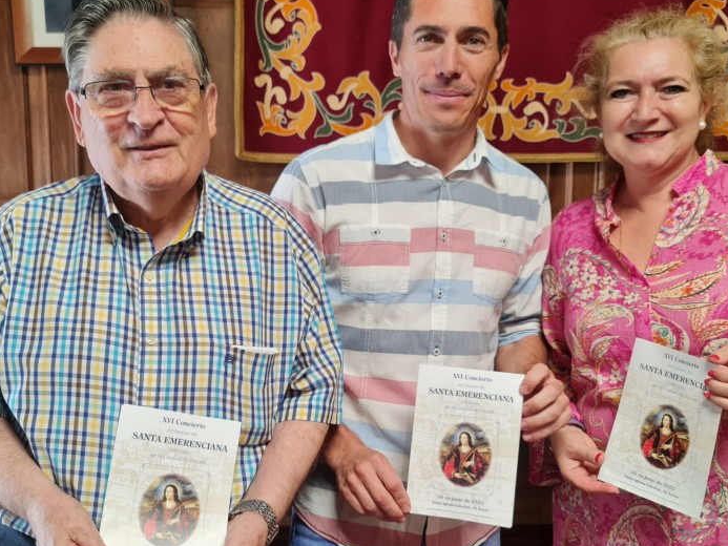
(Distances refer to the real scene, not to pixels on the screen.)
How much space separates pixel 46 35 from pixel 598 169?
1.98 m

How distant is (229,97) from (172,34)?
1696 millimetres

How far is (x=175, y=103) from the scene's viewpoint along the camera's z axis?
108 centimetres

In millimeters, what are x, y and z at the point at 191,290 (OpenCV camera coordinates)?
(-234, 24, 1090)

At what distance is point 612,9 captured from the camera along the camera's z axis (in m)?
2.61

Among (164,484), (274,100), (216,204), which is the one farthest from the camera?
(274,100)

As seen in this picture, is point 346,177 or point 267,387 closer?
point 267,387

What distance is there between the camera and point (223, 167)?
2.75m

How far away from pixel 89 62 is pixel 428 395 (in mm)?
661

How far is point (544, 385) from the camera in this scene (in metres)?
1.22

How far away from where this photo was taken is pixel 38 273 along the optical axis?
1.05 metres

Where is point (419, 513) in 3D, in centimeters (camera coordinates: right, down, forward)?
(9, 38, 125)

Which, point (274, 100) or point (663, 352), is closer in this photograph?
point (663, 352)

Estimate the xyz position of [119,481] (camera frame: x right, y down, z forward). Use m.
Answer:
(-0.30, 0.25, 0.96)

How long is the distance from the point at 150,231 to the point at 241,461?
342 millimetres

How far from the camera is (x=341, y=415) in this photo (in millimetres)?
1292

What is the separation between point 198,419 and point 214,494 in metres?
0.10

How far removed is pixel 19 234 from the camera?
1063 mm

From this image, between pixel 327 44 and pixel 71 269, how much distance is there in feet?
5.59

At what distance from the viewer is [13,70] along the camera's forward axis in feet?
8.85

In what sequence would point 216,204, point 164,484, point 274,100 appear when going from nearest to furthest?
point 164,484 < point 216,204 < point 274,100

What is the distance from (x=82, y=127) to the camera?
1095 millimetres
